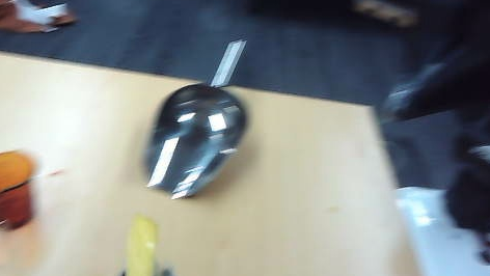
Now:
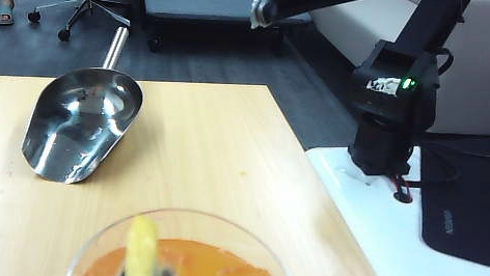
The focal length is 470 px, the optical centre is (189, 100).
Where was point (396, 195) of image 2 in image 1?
[481, 254]
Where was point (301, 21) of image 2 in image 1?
out of view
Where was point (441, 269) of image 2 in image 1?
out of view
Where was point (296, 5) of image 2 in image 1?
moved
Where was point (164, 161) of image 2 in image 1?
[261, 185]
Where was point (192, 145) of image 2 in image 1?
[288, 171]
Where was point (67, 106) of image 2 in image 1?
[180, 118]
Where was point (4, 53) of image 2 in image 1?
[113, 2]
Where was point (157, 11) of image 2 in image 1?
out of view
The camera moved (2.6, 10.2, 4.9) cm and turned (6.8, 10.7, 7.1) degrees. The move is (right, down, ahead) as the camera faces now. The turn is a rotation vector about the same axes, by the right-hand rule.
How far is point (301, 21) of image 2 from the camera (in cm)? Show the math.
Same point in image 1: out of view, so can't triangulate
Depth by eye ≈ 310.9 cm
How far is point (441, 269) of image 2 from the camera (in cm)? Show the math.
Same point in image 1: out of view, so can't triangulate
Depth by eye ≈ 42.6 cm
